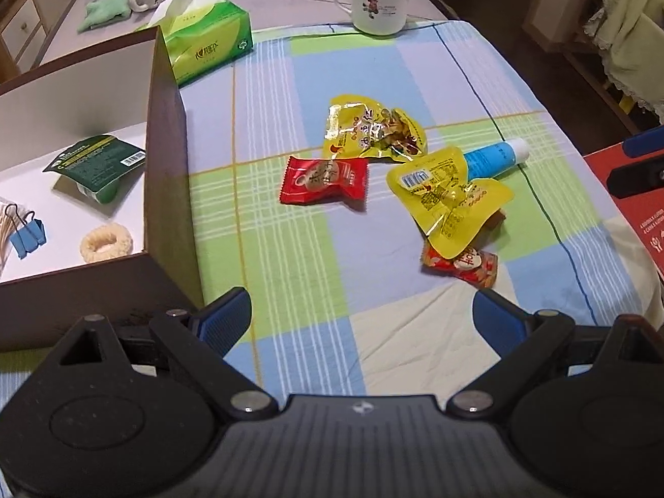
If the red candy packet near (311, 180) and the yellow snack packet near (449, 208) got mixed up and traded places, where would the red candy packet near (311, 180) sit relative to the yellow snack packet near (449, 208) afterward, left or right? Right
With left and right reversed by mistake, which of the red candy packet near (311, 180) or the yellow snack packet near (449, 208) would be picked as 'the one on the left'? The yellow snack packet
